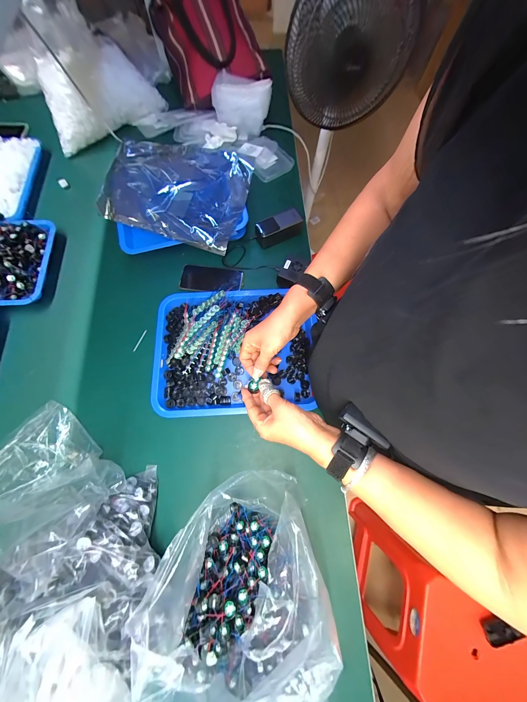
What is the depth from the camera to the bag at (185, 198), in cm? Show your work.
Edges: (109, 167), (244, 208)
Actual span parallel to the image plane ≈ 34.1 cm
Span in pixels = √((244 − 109)² + (208 − 167)²) = 141 px
Focal length ≈ 240 px
Depth = focal length × actual span ÷ span in pixels = 240 × 34.1 ÷ 141 = 58.0 cm
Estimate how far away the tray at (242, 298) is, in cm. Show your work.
Edges: (150, 402), (315, 402)
Actual span parallel to the image plane ≈ 38.7 cm
Span in pixels = 315 − 150 = 165 px
Depth = focal length × actual span ÷ span in pixels = 240 × 38.7 ÷ 165 = 56.3 cm
